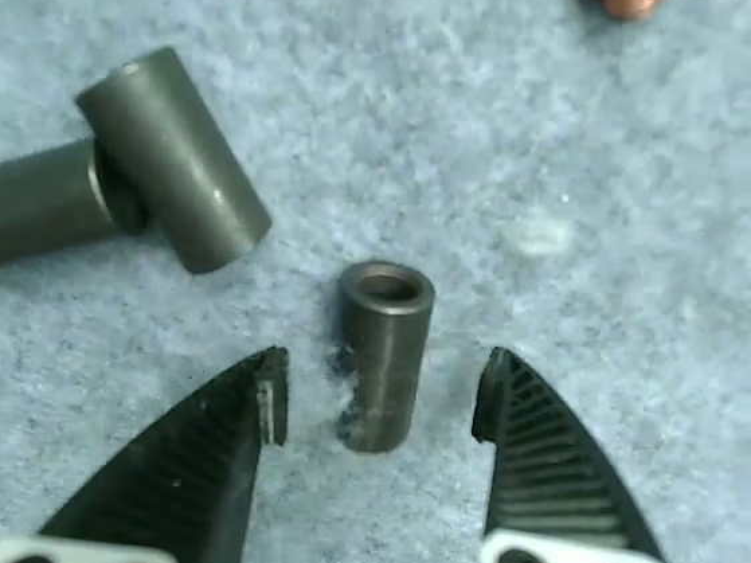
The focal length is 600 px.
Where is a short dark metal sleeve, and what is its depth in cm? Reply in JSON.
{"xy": [388, 317], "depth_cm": 10.4}
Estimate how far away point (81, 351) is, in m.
0.129
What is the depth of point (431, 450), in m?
0.139
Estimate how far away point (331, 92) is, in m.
0.104
